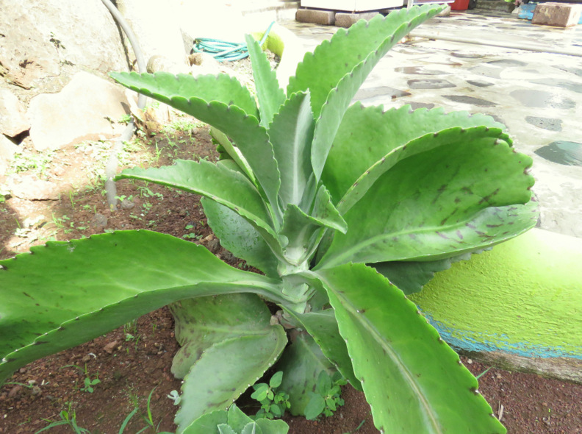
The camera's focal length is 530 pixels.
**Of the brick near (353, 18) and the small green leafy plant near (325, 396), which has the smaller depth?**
The small green leafy plant.

